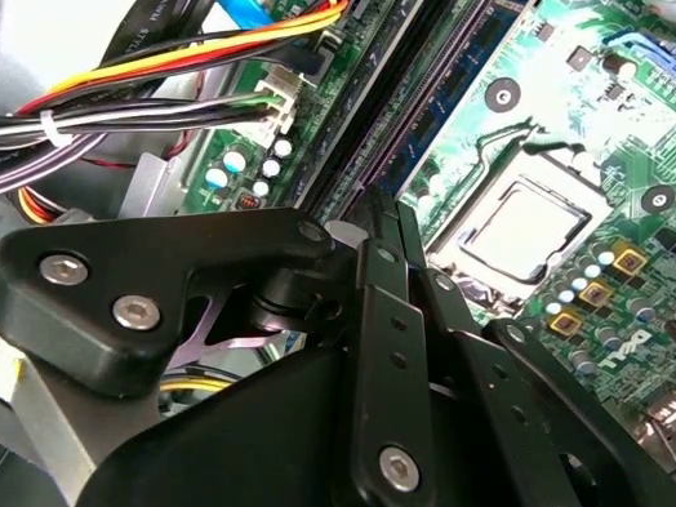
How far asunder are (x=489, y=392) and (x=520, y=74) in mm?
122

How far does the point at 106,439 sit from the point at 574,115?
0.564 feet

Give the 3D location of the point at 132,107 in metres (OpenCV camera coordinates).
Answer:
(-0.052, -0.037, 0.129)

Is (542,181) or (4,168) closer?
(4,168)

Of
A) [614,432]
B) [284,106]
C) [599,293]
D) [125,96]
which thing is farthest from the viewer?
[599,293]

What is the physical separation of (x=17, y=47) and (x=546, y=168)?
0.20m

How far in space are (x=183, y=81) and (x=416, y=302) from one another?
0.12m

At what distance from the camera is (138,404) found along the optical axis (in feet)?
0.24

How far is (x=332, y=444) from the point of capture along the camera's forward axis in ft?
0.23

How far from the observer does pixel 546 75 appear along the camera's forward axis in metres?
0.17

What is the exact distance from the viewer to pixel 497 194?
0.19m

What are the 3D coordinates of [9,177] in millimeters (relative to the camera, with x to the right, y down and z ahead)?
(-87, -20, 135)

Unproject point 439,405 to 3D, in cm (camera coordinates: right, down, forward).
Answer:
(1.8, 2.7, 8.9)

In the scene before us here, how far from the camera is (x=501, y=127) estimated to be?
17.8cm

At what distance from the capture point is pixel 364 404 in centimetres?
7.1

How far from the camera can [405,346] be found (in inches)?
3.48

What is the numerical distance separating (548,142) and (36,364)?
16.9cm

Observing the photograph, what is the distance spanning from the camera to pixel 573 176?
18.2 centimetres

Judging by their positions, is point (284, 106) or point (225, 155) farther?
point (225, 155)

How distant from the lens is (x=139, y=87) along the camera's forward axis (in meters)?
0.13

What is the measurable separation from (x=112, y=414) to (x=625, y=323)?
0.22m

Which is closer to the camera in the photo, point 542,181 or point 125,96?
point 125,96

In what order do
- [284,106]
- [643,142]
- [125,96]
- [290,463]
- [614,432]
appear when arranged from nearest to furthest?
[290,463]
[614,432]
[125,96]
[284,106]
[643,142]
